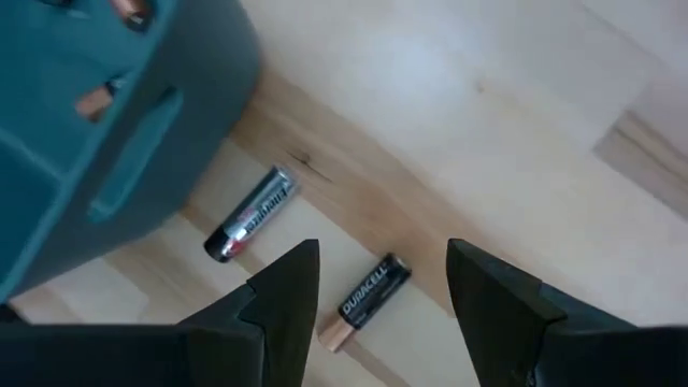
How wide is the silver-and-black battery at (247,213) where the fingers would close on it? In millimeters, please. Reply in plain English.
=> Edge to edge, the silver-and-black battery at (247,213) spans 15mm.
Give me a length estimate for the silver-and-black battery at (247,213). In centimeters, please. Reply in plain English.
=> End to end, the silver-and-black battery at (247,213) spans about 5.2cm.
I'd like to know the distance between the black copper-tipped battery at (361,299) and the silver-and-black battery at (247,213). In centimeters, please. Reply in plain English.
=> The black copper-tipped battery at (361,299) and the silver-and-black battery at (247,213) sit about 6.3cm from each other.
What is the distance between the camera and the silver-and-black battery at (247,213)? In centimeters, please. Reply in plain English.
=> From the viewpoint of this photo, the silver-and-black battery at (247,213) is 15.5cm away.
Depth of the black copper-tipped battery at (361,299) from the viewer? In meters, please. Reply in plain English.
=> The camera is separated from the black copper-tipped battery at (361,299) by 0.147m.
